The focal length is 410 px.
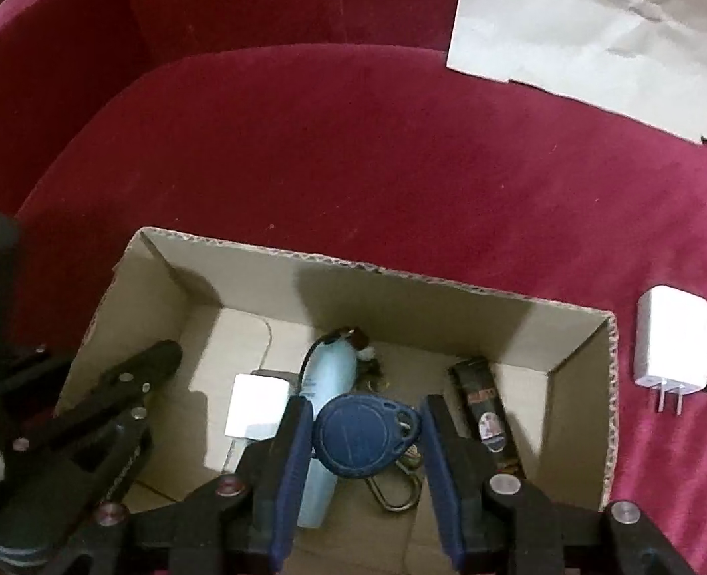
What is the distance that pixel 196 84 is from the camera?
35.2 centimetres

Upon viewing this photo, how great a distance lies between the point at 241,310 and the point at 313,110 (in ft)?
0.571

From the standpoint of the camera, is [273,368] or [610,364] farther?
[273,368]

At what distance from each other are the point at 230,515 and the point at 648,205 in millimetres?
293

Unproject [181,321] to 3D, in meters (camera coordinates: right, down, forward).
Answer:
(-0.097, 0.018, 0.216)

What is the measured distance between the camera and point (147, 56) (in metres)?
0.425

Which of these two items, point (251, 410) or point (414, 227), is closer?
point (251, 410)

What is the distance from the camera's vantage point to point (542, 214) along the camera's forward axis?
22.9 cm

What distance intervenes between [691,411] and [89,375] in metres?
0.308

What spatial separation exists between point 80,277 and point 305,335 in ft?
0.599

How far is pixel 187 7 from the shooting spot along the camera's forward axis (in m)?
0.366

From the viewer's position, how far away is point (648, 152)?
246 mm

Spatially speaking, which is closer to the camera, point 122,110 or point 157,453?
point 157,453

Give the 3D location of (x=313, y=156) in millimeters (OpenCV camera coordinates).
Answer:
(-28, -91, 272)

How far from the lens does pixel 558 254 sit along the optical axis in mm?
215

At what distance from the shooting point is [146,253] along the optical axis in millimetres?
178

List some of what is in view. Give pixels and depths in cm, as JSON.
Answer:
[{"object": "creased brown paper sheet", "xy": [608, 14], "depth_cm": 24.6}, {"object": "round blue plastic key fob", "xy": [358, 436], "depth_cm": 11.3}, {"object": "open brown cardboard box", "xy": [607, 373], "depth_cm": 12.1}, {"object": "white flat-pin wall charger", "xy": [671, 350], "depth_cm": 15.8}, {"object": "crimson velvet tufted sofa seat", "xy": [375, 160], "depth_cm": 26.4}]

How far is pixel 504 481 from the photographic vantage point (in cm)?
7.4
